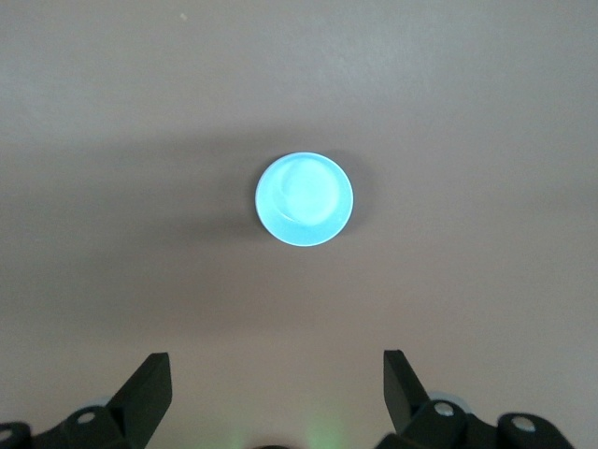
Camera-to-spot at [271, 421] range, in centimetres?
Around 64.2 cm
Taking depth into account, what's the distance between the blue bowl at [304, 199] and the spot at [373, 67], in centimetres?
Around 18.7 cm
